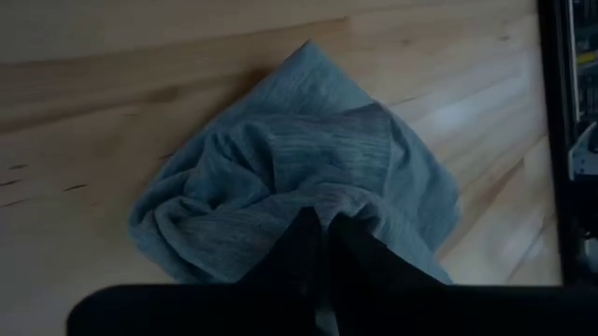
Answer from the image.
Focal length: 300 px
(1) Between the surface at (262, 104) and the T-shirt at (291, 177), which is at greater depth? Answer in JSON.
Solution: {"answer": "surface at (262, 104)"}
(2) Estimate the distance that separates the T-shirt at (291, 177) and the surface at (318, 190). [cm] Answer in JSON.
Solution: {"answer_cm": 1.7}
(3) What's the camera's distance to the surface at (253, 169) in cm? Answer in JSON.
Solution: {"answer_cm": 13.6}
